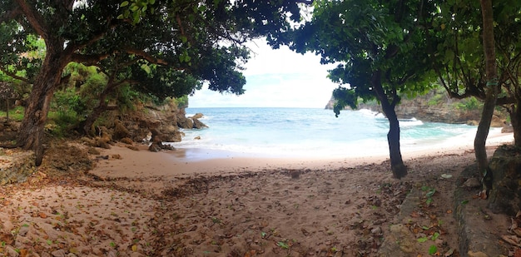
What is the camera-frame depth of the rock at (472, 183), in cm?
419.9
